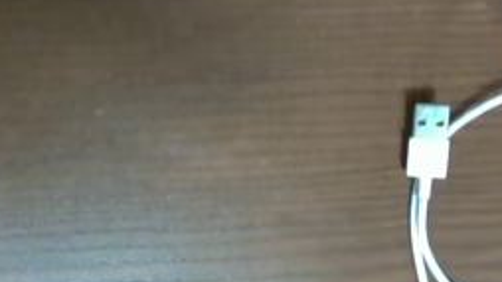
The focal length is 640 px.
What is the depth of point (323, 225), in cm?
23.1
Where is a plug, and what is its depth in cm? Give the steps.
Location: (431, 119)
Edge pixels: (425, 179), (431, 104)
Size in pixels = √((431 - 425)² + (179 - 104)²) = 75 px
Actual size ≈ 2.7 cm
Depth = focal length · actual size / size in pixels = 640 · 2.7 / 75 = 23.0 cm
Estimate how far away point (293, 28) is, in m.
0.222
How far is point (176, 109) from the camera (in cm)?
21.6
